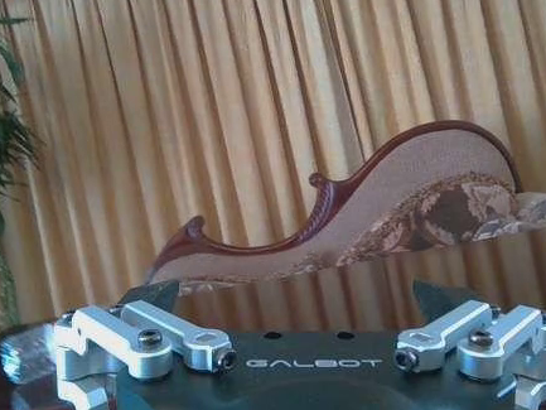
Q: What's the camera depth reading for the bottle at (x=28, y=351)?
A: 2.1 feet
Q: What's farther from the viewpoint: the point at (x=363, y=245) or the point at (x=10, y=236)?
A: The point at (x=10, y=236)
Q: Give the range difference of the point at (x=377, y=32) relative to the point at (x=290, y=289).
A: 5.7 feet
Q: Tell me the distance from the viewpoint to the point at (x=327, y=252).
A: 6.7 feet
Q: I'd like the distance from the camera to the point at (x=255, y=61).
A: 8.6 feet
Q: Between the point at (x=0, y=87) and the bottle at (x=28, y=351), how far is it?
A: 6.9 feet
Q: distance from camera to the point at (x=0, y=87)?
A: 7.6 feet
Q: From the point at (x=363, y=245), how far is the point at (x=290, y=289)?
A: 3.5 feet
